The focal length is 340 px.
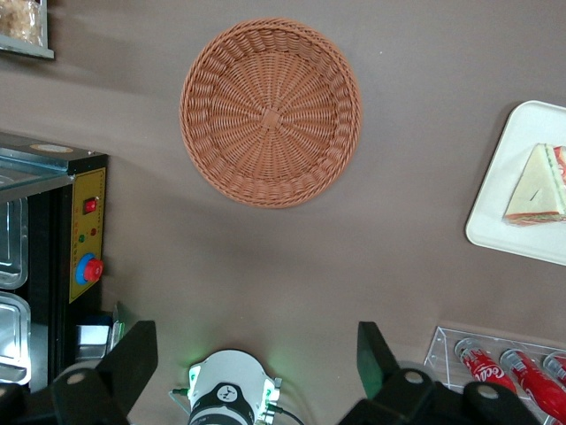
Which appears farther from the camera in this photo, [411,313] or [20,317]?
[411,313]

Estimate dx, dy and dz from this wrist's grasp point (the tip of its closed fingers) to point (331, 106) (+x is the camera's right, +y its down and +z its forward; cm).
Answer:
(9.0, -23.9, 41.6)

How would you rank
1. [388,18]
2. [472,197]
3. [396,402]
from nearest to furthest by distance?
1. [396,402]
2. [388,18]
3. [472,197]

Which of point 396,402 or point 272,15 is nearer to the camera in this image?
point 396,402

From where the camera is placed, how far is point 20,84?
602 millimetres

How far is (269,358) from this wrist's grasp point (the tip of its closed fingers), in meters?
0.626

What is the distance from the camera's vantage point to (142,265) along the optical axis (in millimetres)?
688

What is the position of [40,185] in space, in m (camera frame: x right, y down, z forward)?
(-0.331, -0.043, 0.460)

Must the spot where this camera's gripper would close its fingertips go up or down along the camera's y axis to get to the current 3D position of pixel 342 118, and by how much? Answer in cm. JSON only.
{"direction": "up", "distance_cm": 21.7}

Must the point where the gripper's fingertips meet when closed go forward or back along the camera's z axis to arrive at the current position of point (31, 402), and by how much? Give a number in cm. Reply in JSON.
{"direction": "back", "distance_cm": 6.3}

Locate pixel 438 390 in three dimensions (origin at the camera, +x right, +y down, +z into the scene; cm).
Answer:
(4.6, 5.2, 10.2)

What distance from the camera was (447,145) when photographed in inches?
23.81

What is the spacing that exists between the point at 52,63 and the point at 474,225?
31.81 inches

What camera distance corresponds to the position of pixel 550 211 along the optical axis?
53.8 centimetres

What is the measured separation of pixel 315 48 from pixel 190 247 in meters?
0.422

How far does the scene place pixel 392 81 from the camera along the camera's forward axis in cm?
58.0

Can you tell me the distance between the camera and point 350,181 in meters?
0.628

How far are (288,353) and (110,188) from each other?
491mm

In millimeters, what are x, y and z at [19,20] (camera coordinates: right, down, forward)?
(-419, -309, 542)

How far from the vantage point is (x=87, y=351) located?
0.665 metres

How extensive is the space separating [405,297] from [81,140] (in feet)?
2.253

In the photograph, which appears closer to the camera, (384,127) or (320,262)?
(384,127)

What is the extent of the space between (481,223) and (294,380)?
1.643 ft

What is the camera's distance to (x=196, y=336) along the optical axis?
728 mm

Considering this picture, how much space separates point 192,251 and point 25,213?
27.5 centimetres

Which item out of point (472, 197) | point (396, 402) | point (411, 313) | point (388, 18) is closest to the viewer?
point (396, 402)

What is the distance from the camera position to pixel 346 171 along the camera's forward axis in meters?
0.623
